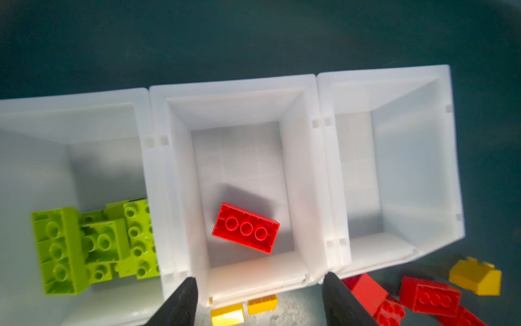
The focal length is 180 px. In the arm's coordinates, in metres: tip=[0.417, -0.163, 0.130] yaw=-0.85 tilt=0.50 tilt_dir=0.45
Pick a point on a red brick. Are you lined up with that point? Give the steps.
Red brick: at (244, 229)
Going straight down, the gripper lands at: (241, 236)
Gap right in the image ≈ 0.002 m
Gap up in the image ≈ 0.006 m
Image right, in the arm's axes = (cos(yaw), sin(yaw)) = (cos(-0.85), sin(-0.85)) = (0.660, -0.751)
Image up, in the arm's axes = (-sin(yaw), cos(yaw)) = (0.751, 0.660)
Move = gap right × image right + gap up × image up = 0.002 × (0.660, -0.751) + 0.006 × (0.751, 0.660) = (0.006, 0.002) m
New position = tip + move = (0.417, -0.163) + (0.006, 0.002) = (0.423, -0.161) m
Length of the move = √(0.006² + 0.002²) = 0.006 m
Lined up (within 0.02 m)? 0.006 < 0.02, so yes
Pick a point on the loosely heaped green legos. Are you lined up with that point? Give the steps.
Loosely heaped green legos: at (92, 243)
Going straight down, the gripper lands at: (241, 236)
Gap right in the image ≈ -0.126 m
Gap up in the image ≈ 0.002 m
Image right, in the arm's axes = (cos(yaw), sin(yaw)) = (cos(-0.85), sin(-0.85)) = (0.660, -0.751)
Image up, in the arm's axes = (-sin(yaw), cos(yaw)) = (0.751, 0.660)
Move = gap right × image right + gap up × image up = -0.126 × (0.660, -0.751) + 0.002 × (0.751, 0.660) = (-0.082, 0.096) m
New position = tip + move = (0.417, -0.163) + (-0.082, 0.096) = (0.335, -0.067) m
Length of the move = √((-0.082)² + 0.096²) = 0.126 m
Lined up (within 0.02 m)? 0.126 ≥ 0.02, so no
